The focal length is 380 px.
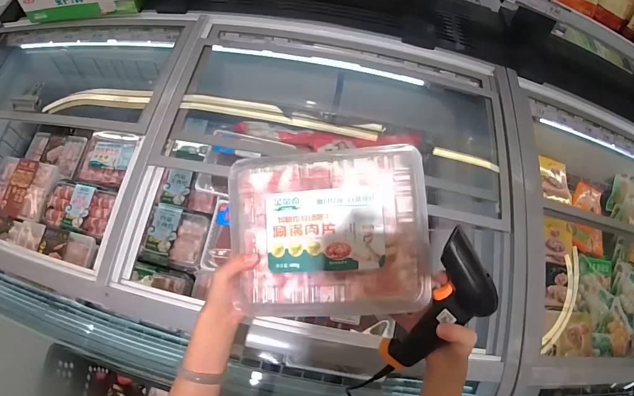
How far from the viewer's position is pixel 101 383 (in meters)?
1.039

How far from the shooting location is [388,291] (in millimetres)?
388

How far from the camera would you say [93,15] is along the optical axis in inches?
31.06

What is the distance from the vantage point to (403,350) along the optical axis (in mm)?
410

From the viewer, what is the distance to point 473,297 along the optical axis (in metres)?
0.359

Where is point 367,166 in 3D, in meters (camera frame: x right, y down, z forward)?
(0.053, -0.033, 0.405)

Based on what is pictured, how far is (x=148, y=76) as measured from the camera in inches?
38.29

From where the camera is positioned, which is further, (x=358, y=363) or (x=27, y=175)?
(x=27, y=175)

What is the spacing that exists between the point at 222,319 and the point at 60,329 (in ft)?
1.886

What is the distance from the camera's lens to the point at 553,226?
0.905m

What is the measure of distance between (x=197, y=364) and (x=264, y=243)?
0.166 m

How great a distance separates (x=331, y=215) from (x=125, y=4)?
0.793m

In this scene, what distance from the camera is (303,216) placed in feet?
1.327

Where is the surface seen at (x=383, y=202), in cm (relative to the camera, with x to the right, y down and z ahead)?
(7.0, 0.4, 39.5)

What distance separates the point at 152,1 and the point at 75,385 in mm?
1151

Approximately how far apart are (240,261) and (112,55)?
32.91 inches

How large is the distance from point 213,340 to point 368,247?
0.685 ft

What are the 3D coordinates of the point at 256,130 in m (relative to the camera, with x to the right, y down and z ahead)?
(-0.165, -0.187, 1.032)

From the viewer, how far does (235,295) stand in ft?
1.388
